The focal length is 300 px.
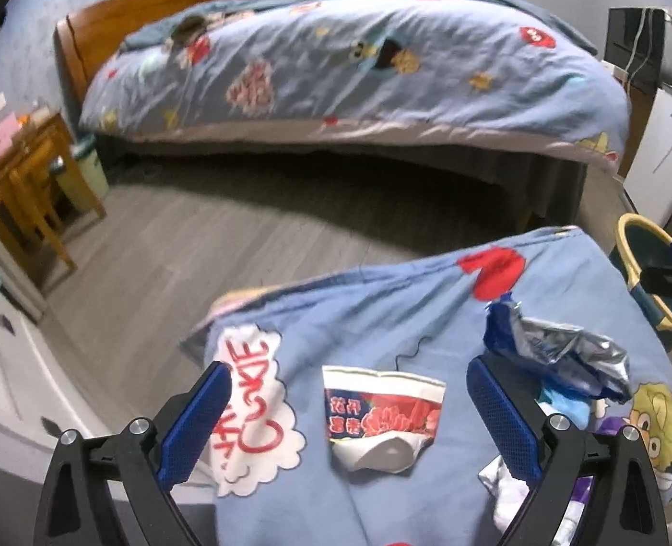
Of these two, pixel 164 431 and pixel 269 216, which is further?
pixel 269 216

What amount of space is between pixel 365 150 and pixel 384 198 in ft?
0.543

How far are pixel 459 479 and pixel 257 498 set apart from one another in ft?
0.505

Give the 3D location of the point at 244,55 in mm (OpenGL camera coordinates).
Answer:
(-238, 547, -573)

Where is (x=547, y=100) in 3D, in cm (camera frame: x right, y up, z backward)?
(34.5, 29.2, -33.4)

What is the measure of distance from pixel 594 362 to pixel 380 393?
0.177 metres

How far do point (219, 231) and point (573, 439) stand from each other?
78.8cm

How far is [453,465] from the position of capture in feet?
0.588

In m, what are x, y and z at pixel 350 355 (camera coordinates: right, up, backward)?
(0.012, -0.070, -0.244)

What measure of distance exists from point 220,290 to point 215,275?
50mm

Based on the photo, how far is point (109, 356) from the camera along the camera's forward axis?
19.99 inches

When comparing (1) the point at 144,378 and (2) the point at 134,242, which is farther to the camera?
(2) the point at 134,242

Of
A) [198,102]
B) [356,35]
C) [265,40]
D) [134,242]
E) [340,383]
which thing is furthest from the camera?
[134,242]

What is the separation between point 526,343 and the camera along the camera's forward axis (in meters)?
0.179

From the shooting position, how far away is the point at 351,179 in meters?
0.824

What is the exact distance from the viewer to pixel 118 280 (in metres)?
0.652

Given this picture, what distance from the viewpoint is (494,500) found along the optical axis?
0.153 metres

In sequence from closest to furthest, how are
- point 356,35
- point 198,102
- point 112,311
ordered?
1. point 356,35
2. point 112,311
3. point 198,102

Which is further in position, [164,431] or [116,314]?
[116,314]

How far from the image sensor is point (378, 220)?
2.325 feet

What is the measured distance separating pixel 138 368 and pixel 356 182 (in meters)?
0.729

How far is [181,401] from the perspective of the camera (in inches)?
3.12

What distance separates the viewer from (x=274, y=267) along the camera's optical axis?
2.088ft
